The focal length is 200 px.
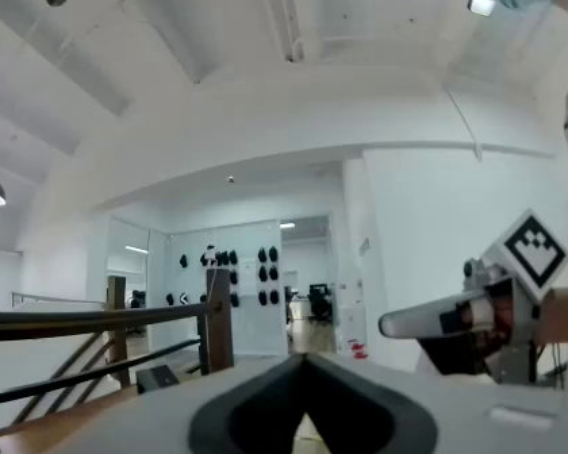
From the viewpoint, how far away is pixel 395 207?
1452mm

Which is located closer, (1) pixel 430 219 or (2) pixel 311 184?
(1) pixel 430 219

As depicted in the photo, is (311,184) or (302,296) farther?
(302,296)

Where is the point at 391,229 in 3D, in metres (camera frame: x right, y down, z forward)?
(0.800, 0.001, 1.414)

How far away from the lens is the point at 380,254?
4.653 feet

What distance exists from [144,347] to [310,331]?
3.918 metres

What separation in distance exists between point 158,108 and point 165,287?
343.9cm

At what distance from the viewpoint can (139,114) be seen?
8.397ft

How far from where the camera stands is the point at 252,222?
3.945 m

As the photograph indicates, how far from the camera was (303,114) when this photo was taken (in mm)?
1813

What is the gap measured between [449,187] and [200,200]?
431.4cm

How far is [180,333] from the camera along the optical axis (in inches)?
135.31

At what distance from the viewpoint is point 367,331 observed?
6.835ft

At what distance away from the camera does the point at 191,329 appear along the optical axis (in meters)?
3.418

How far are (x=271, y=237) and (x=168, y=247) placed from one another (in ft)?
7.947

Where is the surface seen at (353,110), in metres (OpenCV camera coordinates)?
(0.616, -1.085, 1.712)

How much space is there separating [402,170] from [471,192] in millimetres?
638

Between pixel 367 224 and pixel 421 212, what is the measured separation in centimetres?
54.1

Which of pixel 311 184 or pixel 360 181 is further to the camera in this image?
pixel 311 184

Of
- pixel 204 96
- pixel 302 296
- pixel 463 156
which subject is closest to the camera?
pixel 463 156

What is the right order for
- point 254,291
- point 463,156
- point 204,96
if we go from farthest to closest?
1. point 254,291
2. point 204,96
3. point 463,156

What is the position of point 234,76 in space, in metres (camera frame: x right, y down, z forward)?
(-0.605, -1.833, 2.213)

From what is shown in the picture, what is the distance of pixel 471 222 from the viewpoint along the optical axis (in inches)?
50.22
